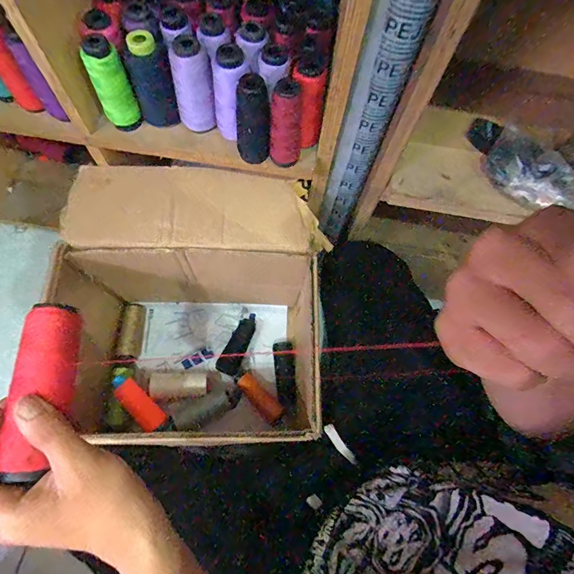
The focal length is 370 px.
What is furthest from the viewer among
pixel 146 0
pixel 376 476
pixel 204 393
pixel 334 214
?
pixel 204 393

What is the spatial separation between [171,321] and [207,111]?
0.439 m

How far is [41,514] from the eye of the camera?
0.730 feet

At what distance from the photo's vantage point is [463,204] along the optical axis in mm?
516

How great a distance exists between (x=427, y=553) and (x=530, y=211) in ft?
1.465

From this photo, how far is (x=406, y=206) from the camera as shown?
1.772 ft

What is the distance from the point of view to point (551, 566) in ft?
0.631

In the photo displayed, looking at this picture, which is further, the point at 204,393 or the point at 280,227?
the point at 204,393

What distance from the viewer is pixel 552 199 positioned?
19.58 inches

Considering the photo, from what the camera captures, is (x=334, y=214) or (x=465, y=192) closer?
(x=465, y=192)

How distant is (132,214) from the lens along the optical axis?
0.546 m

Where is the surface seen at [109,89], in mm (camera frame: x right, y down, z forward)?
(-219, -245, 453)

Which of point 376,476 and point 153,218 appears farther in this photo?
point 153,218

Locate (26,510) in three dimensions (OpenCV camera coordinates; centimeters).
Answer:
(-15.8, 13.6, 22.3)

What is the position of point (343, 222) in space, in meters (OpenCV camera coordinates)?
(0.098, -0.111, 0.630)

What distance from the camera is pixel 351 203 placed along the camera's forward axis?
0.597 metres

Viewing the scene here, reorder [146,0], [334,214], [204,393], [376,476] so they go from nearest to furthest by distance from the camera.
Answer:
[376,476] → [146,0] → [334,214] → [204,393]

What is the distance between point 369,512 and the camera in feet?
1.229

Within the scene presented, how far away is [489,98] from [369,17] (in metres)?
0.269

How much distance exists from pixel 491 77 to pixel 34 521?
25.38 inches

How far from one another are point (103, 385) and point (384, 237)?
544 mm

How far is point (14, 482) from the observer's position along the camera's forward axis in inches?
9.07

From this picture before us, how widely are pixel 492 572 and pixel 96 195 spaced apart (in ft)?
2.006
